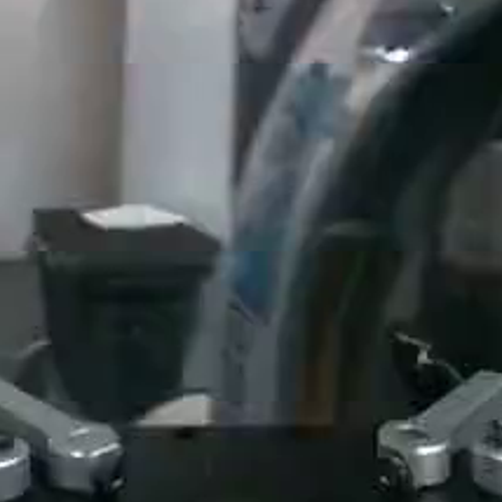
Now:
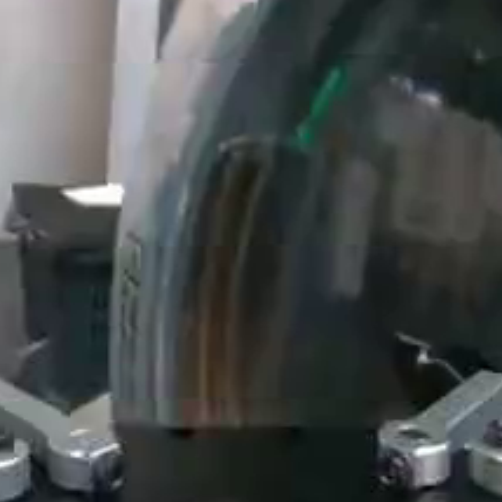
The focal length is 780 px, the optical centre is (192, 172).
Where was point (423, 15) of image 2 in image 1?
out of view
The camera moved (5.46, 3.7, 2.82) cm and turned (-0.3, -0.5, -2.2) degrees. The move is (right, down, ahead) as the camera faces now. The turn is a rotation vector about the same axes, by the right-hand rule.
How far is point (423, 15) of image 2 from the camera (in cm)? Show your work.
Match in image 1: out of view, so can't triangulate
Depth by eye ≈ 32.8 cm
